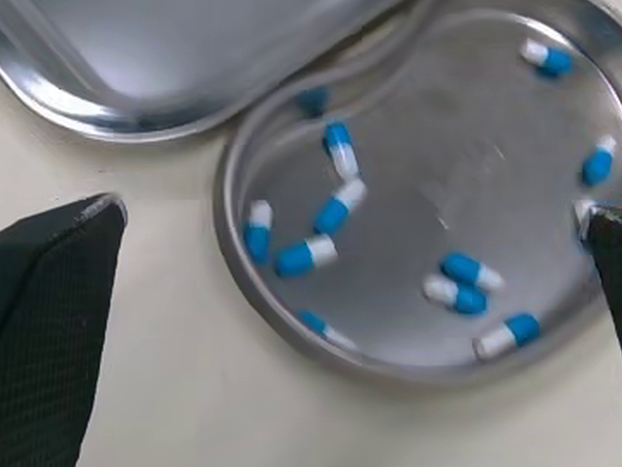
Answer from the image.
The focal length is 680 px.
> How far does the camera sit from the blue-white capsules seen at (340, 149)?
approx. 22.7 cm
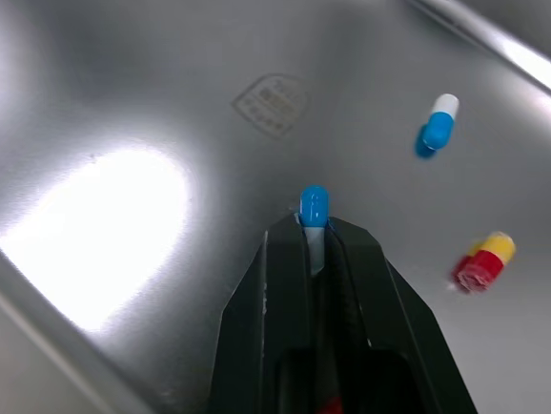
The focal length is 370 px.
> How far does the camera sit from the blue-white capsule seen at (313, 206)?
approx. 10.2 cm
